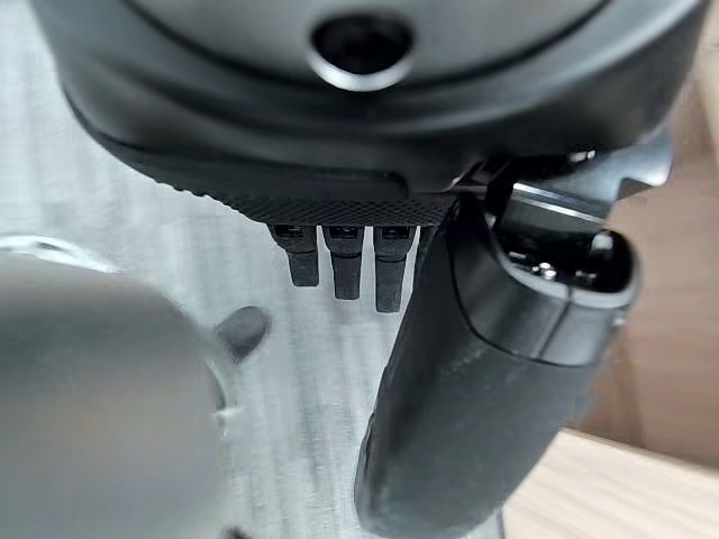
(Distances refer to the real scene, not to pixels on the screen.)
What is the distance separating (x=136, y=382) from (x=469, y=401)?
4.58 inches

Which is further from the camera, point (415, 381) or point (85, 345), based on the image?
point (85, 345)

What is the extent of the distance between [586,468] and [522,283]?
1.679 ft

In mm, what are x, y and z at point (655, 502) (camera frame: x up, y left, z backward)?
(-222, -282, -338)

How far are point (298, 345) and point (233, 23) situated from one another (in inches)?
20.21

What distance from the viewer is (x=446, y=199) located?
0.235 ft

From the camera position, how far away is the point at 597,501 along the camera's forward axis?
1.354 feet

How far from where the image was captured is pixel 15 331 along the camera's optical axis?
0.318 feet

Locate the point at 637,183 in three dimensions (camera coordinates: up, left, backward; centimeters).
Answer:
(1.6, -4.2, -5.5)

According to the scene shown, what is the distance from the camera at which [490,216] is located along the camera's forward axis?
0.06 m

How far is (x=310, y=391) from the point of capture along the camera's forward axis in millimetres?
526

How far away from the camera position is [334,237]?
133 mm

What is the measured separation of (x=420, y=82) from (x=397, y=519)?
100 millimetres

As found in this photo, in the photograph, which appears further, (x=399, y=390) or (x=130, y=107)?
(x=399, y=390)

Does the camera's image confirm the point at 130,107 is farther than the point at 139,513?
No

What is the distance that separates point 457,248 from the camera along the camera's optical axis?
0.06 m

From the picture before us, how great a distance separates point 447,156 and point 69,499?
5.05 inches

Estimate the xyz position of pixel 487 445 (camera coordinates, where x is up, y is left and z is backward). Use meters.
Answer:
(-0.032, -0.022, -0.068)

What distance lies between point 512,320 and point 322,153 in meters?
0.04

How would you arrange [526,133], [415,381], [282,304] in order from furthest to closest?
1. [282,304]
2. [415,381]
3. [526,133]

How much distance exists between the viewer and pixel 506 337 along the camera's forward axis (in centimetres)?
5.4

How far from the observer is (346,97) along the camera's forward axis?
1.74 inches

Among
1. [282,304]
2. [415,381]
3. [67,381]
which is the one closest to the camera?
[415,381]
